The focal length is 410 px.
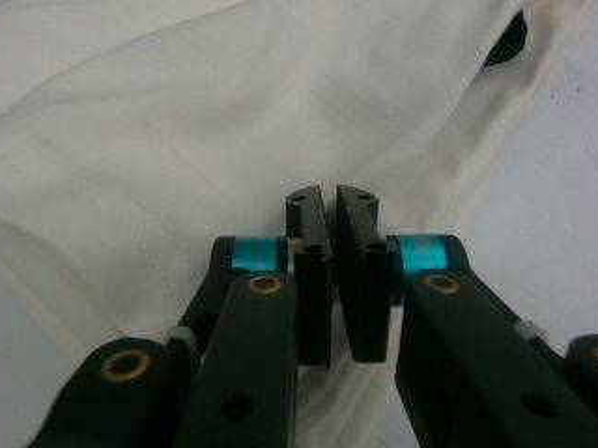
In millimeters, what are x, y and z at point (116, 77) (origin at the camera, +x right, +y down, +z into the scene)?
(-66, -53, 145)

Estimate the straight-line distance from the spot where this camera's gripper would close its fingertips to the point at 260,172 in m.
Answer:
0.030

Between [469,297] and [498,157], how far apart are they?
91mm

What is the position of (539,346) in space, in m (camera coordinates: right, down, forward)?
(0.037, 0.019, 0.063)

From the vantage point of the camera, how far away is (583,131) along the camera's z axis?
14.5cm

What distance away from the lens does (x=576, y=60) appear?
0.519 feet

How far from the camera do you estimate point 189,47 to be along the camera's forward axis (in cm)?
15.0

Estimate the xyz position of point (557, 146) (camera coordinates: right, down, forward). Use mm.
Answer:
(89, -27, 142)

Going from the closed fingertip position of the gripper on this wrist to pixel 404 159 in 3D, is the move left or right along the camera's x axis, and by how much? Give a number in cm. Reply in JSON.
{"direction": "right", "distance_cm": 2.6}

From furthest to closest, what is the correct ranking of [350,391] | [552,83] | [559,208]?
[552,83] > [559,208] > [350,391]

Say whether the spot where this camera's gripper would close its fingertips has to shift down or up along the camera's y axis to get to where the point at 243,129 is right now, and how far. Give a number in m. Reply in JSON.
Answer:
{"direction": "up", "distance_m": 0.037}

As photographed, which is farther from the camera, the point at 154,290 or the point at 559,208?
the point at 559,208

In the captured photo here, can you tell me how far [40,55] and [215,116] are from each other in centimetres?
8.3

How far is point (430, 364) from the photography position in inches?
2.44

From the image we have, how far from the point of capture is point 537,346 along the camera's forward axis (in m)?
0.063

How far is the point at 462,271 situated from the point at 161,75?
12.1cm

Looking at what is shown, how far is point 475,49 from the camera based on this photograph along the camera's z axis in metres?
0.140

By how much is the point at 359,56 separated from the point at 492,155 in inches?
2.27

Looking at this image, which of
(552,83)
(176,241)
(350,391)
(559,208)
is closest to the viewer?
(350,391)

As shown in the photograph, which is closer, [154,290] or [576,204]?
[154,290]

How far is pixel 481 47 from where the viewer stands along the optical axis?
0.140 metres

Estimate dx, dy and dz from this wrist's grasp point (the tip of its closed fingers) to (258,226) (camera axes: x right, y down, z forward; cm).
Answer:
(-1.7, -0.6, 0.1)

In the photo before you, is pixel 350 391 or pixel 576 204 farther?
pixel 576 204

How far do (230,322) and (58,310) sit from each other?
6.3cm

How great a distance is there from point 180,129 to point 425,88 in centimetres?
8.2

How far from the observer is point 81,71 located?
14.8cm

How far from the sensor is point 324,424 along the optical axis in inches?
3.44
